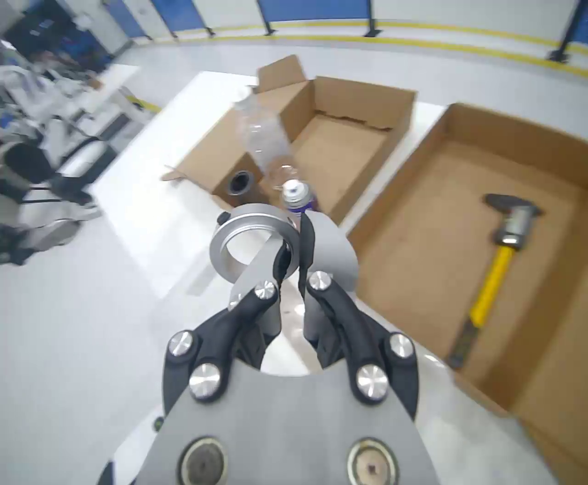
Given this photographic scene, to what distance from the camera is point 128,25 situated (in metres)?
4.645

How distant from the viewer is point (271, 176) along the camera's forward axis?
38.3 centimetres

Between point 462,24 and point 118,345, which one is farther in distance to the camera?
point 462,24

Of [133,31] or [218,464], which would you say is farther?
[133,31]

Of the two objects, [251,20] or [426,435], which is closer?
[426,435]

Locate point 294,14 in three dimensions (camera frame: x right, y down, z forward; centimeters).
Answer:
(0.2, -256.8, 243.8)

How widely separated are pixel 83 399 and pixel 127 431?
446mm

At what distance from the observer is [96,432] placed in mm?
1078

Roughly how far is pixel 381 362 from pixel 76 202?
2.958 m

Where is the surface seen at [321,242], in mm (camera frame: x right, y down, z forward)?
(13, 4, 99)

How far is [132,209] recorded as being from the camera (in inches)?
22.72

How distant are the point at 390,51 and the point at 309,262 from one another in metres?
2.453

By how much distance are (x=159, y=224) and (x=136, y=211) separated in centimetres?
12.1

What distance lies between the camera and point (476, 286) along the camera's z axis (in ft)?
0.853

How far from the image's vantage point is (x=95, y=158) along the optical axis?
6.918ft

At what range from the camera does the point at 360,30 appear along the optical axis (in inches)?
82.01

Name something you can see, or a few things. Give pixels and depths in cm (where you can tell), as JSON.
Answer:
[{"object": "yellow-and-black caliper", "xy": [500, 248], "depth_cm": 26.1}, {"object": "silver metal ring", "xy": [257, 212]}]

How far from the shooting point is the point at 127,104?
2495 mm
